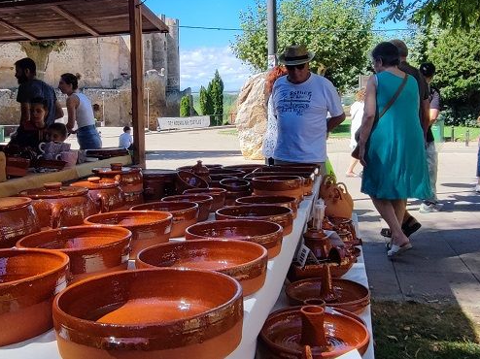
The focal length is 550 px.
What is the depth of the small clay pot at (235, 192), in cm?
271.1
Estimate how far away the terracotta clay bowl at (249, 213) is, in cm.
209.8
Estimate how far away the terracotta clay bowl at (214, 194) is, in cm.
245.9
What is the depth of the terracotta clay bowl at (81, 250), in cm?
147.2
